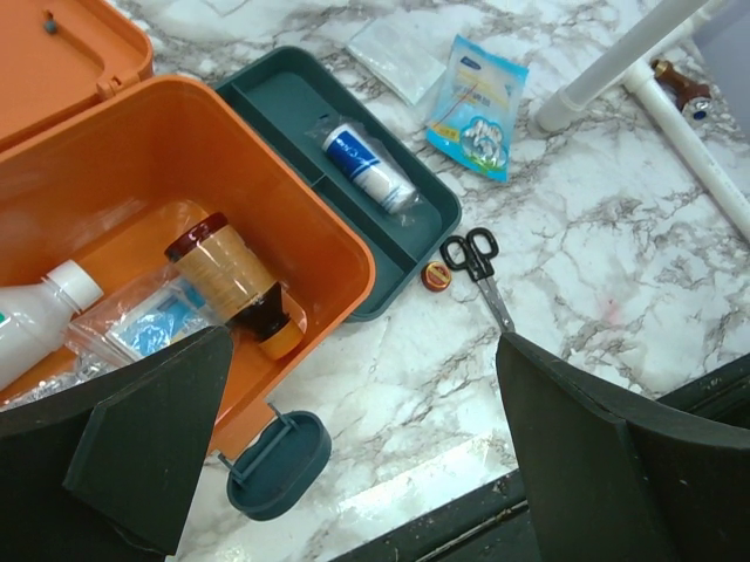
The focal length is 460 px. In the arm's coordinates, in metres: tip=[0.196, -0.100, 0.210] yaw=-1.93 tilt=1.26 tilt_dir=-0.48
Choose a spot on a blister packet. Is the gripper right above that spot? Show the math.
Blister packet: pixel (479, 107)
Where the gripper would land: (268, 406)
Offset right in the picture ≈ 0.187 m
Offset up in the picture ≈ 0.304 m
Picture right, in the arm's axes = (cos(yaw), sin(yaw)) = (cos(-1.93), sin(-1.93)) = (-0.352, -0.936)
Picture up, in the arm's axes = (-sin(yaw), cos(yaw)) = (0.936, -0.352)
Move = offset right × picture right + offset up × picture up = 0.187 × (-0.352, -0.936) + 0.304 × (0.936, -0.352) = (0.219, -0.282) m
Goal = tip + move = (0.196, -0.100) + (0.219, -0.282) = (0.415, -0.382) m
Distance to move = √(0.219² + (-0.282)²) = 0.357 m
Lined up (within 0.02 m)? 0.357 ≥ 0.02, so no
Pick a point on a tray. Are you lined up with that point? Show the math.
Tray: pixel (283, 111)
Where the gripper would land: (268, 406)
Offset right in the picture ≈ -0.009 m (as if seen from straight overhead; perspective puts the point's pixel right of the landing spot)
Offset up in the picture ≈ 0.249 m
Picture right, in the arm's axes = (cos(yaw), sin(yaw)) = (cos(-1.93), sin(-1.93)) = (-0.352, -0.936)
Picture up, in the arm's axes = (-sin(yaw), cos(yaw)) = (0.936, -0.352)
Move = offset right × picture right + offset up × picture up = -0.009 × (-0.352, -0.936) + 0.249 × (0.936, -0.352) = (0.236, -0.079) m
Goal = tip + move = (0.196, -0.100) + (0.236, -0.079) = (0.432, -0.179) m
Distance to move = √(0.236² + (-0.079)²) = 0.249 m
Lined up (within 0.02 m)? 0.249 ≥ 0.02, so no
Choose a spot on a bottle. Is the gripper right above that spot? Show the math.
Bottle: pixel (236, 288)
Where the gripper would land: (268, 406)
Offset right in the picture ≈ -0.033 m
Offset up in the picture ≈ 0.065 m
Picture right, in the arm's axes = (cos(yaw), sin(yaw)) = (cos(-1.93), sin(-1.93)) = (-0.352, -0.936)
Picture up, in the arm's axes = (-sin(yaw), cos(yaw)) = (0.936, -0.352)
Move = offset right × picture right + offset up × picture up = -0.033 × (-0.352, -0.936) + 0.065 × (0.936, -0.352) = (0.072, 0.008) m
Goal = tip + move = (0.196, -0.100) + (0.072, 0.008) = (0.268, -0.092) m
Distance to move = √(0.072² + 0.008²) = 0.072 m
Lined up (within 0.02 m)? 0.072 ≥ 0.02, so no
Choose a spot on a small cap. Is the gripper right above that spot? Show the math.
Small cap: pixel (437, 275)
Where the gripper would land: (268, 406)
Offset right in the picture ≈ 0.135 m
Offset up in the picture ≈ 0.115 m
Picture right, in the arm's axes = (cos(yaw), sin(yaw)) = (cos(-1.93), sin(-1.93)) = (-0.352, -0.936)
Picture up, in the arm's axes = (-sin(yaw), cos(yaw)) = (0.936, -0.352)
Move = offset right × picture right + offset up × picture up = 0.135 × (-0.352, -0.936) + 0.115 × (0.936, -0.352) = (0.060, -0.167) m
Goal = tip + move = (0.196, -0.100) + (0.060, -0.167) = (0.256, -0.267) m
Distance to move = √(0.060² + (-0.167)²) = 0.177 m
Lined up (within 0.02 m)? 0.177 ≥ 0.02, so no
